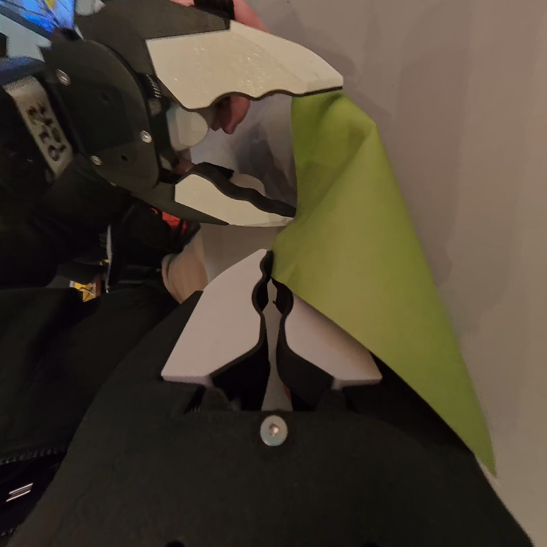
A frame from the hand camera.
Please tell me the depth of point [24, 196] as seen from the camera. roughly 98 millimeters
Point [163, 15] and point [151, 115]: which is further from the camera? point [151, 115]
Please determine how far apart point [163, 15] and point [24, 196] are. roughly 98 millimeters
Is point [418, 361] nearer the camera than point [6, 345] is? yes
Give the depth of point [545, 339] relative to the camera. roughly 83 millimeters
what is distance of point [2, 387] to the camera roughly 191 millimeters
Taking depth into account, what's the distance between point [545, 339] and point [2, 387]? roughly 349 millimeters
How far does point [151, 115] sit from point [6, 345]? roughly 255 millimeters
